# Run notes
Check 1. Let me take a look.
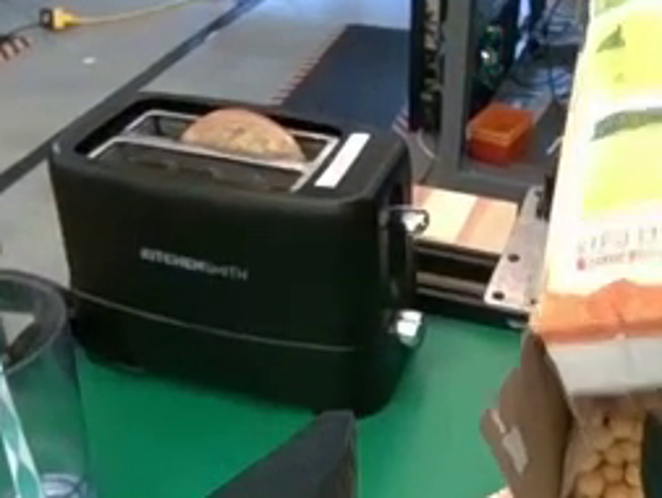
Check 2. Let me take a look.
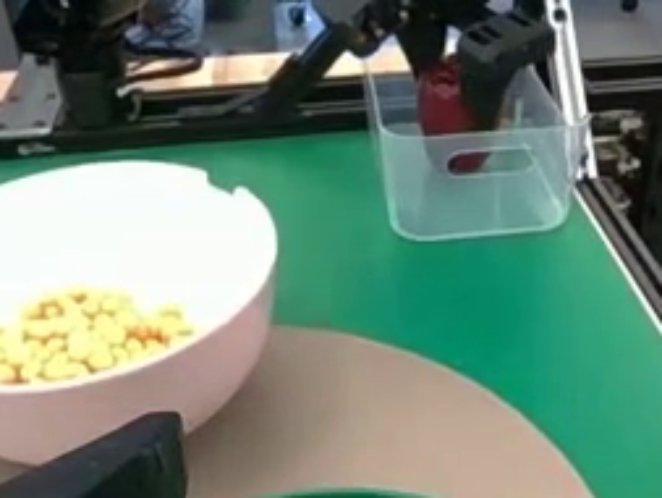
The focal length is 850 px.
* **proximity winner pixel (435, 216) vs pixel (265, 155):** Pixel (435, 216).
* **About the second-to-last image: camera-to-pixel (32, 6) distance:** 3.94 metres.
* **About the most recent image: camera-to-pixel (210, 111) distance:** 0.73 metres.
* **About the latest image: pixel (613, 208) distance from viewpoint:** 0.60 metres.
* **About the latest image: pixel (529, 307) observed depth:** 0.51 metres.
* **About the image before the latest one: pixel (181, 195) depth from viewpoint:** 0.52 metres.
